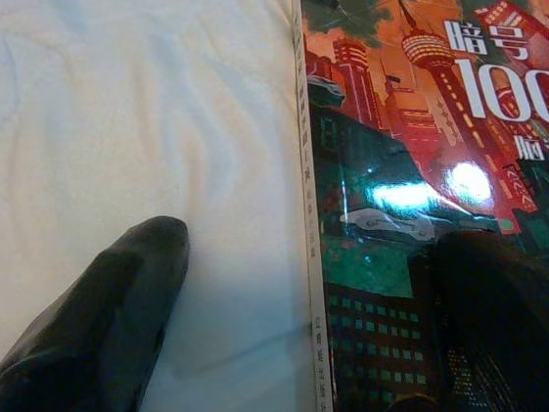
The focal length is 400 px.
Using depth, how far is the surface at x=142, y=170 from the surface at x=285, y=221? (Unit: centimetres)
Approx. 4.3 cm
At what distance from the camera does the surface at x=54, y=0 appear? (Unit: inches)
Approx. 5.4 in
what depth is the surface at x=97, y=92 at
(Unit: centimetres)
Approx. 12.4 cm
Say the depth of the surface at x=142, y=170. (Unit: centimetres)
Approx. 11.4 cm
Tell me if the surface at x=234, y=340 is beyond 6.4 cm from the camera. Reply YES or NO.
YES
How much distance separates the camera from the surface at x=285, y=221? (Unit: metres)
Approx. 0.113 m
